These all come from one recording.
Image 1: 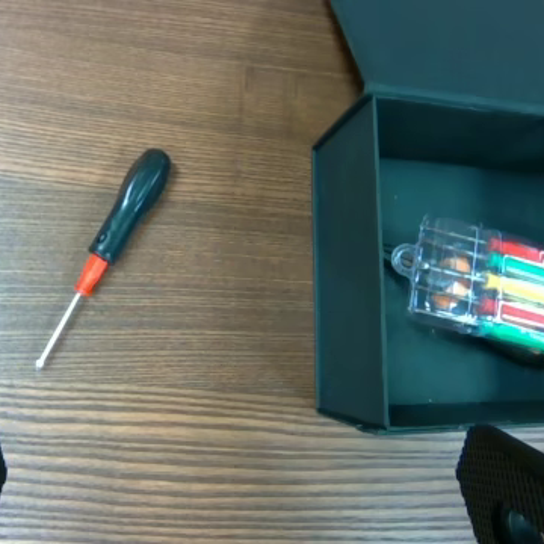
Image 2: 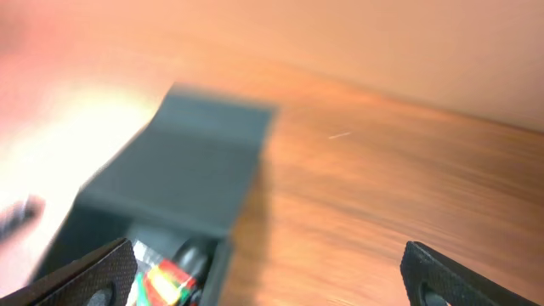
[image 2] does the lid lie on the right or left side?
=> Left
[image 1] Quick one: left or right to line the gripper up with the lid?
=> Right
